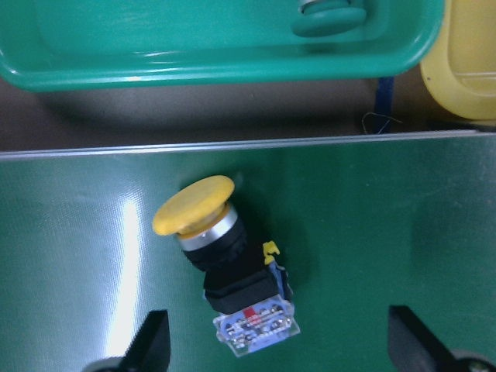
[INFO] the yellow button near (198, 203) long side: 1.6 in
